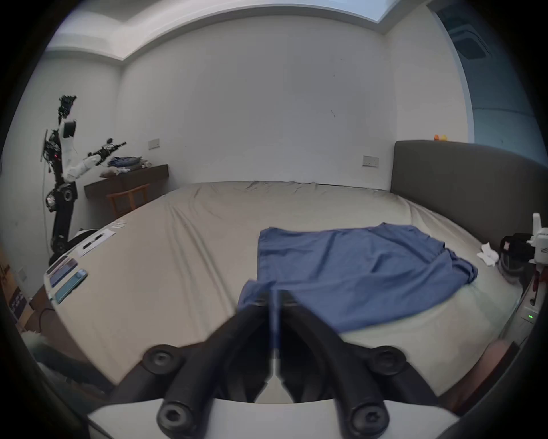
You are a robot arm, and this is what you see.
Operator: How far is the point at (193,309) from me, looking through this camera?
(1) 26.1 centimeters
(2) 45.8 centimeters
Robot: 1
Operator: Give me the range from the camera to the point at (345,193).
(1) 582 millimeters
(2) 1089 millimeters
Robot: 2
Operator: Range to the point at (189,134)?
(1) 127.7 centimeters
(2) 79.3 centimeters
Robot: 1
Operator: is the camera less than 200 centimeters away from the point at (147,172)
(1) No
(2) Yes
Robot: 2
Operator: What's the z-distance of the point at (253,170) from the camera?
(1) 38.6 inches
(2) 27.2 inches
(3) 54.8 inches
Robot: 3
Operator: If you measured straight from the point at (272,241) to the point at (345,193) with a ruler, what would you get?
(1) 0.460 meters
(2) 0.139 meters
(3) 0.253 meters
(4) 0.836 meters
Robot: 4
